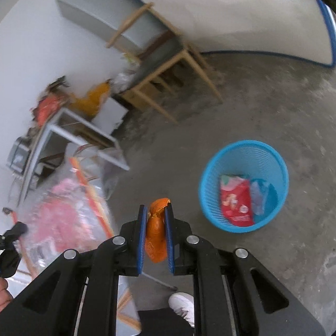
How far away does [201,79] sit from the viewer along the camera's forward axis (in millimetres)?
1072

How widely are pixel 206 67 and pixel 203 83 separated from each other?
138 mm

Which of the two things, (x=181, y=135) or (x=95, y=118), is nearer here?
(x=181, y=135)

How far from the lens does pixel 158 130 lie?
1.169 m

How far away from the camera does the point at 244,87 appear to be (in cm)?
75.7

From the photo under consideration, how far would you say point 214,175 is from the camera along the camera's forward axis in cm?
46.9

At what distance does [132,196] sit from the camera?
3.380ft

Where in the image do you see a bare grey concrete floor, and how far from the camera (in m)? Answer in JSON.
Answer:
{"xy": [273, 108], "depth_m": 0.586}

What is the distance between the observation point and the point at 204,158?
77.1 cm

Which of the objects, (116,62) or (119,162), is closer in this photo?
(119,162)

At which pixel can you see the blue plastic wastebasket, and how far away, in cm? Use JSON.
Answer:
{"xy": [210, 202], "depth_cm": 44.1}

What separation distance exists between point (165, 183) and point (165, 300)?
606 millimetres

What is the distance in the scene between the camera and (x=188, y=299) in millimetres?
453

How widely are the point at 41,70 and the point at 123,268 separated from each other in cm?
243.7

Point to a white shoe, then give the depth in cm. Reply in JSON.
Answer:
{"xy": [182, 303], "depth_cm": 44.2}

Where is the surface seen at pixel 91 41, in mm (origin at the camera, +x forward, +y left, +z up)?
(1431, 951, 1682)

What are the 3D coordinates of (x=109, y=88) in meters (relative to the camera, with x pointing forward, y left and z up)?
(1.677, 0.684, 0.967)

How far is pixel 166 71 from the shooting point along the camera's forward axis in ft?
3.712

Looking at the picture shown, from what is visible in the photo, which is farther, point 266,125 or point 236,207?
point 266,125

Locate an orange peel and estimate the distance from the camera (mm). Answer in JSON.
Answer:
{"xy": [157, 233], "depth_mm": 106}

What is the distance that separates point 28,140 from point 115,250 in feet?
4.490

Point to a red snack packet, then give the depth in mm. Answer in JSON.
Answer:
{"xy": [237, 199], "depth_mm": 479}

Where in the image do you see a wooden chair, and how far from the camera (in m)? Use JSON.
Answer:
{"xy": [166, 66], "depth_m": 0.670}
